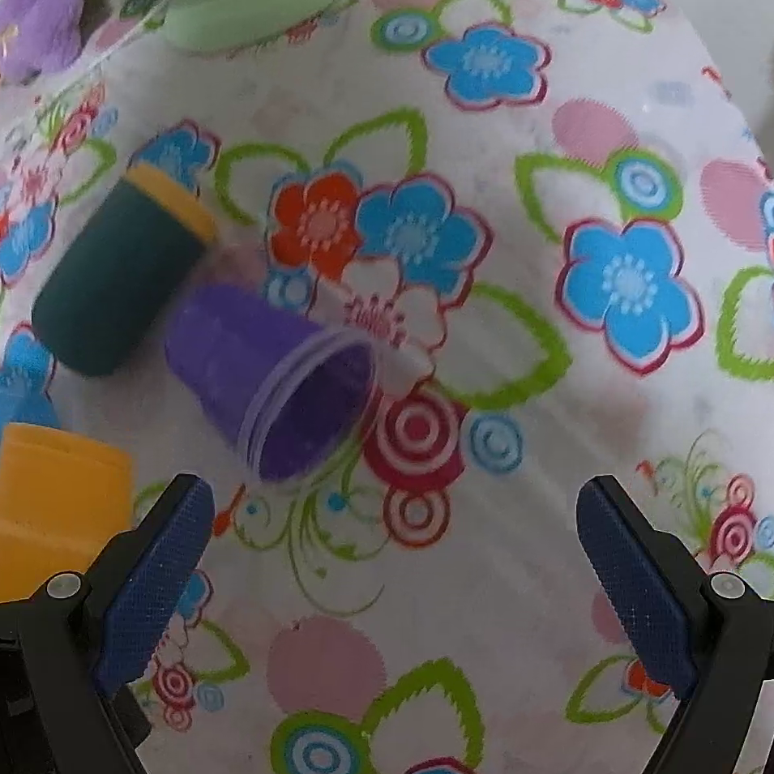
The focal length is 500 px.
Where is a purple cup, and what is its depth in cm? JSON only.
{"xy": [283, 385], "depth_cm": 16.1}
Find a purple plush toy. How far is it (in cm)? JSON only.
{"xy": [35, 27], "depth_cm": 31.2}
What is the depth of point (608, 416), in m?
0.215
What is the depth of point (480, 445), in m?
0.219
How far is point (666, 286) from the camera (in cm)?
22.9
